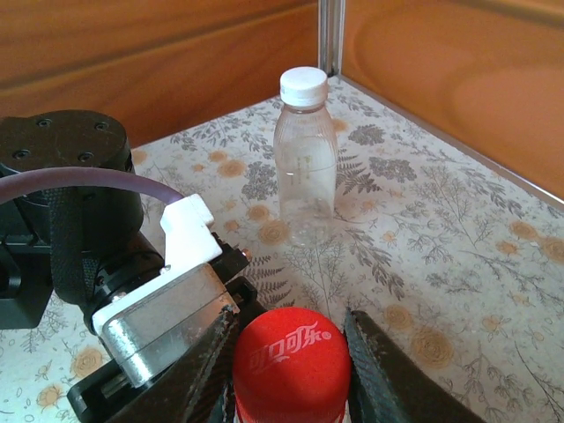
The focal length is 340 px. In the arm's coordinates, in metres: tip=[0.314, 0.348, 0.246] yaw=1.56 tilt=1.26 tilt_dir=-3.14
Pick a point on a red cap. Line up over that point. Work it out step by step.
Red cap: pixel (291, 374)
Spot straight below the gripper: (290, 329)
Offset right in the image: about 0.000 m
Offset up in the image: about -0.016 m
Image right, in the arm's axes = (cos(yaw), sin(yaw)) = (cos(1.56), sin(1.56)) = (0.011, 1.000)
Image up, in the arm's axes = (-sin(yaw), cos(yaw)) = (-1.000, 0.011)
Move = offset right * image right + offset up * image up = 0.000 * (0.011, 1.000) + (-0.016) * (-1.000, 0.011) = (0.016, 0.000) m
New position = tip + move = (0.314, 0.348) + (0.016, 0.000) = (0.330, 0.348) m
Length of the move = sqrt(0.016^2 + 0.000^2) = 0.016 m
Lined up to begin with (within 0.02 m)? 0.016 < 0.02, so yes
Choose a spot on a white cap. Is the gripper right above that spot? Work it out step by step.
White cap: pixel (303, 85)
Spot straight below the gripper: (290, 329)
Offset right in the image: about 0.013 m
Offset up in the image: about 0.223 m
Image right, in the arm's axes = (cos(yaw), sin(yaw)) = (cos(1.56), sin(1.56)) = (0.011, 1.000)
Image up, in the arm's axes = (-sin(yaw), cos(yaw)) = (-1.000, 0.011)
Move = offset right * image right + offset up * image up = 0.013 * (0.011, 1.000) + 0.223 * (-1.000, 0.011) = (-0.223, 0.015) m
New position = tip + move = (0.314, 0.348) + (-0.223, 0.015) = (0.091, 0.363) m
Length of the move = sqrt((-0.223)^2 + 0.015^2) = 0.224 m
Lined up (within 0.02 m)? 0.224 >= 0.02, so no
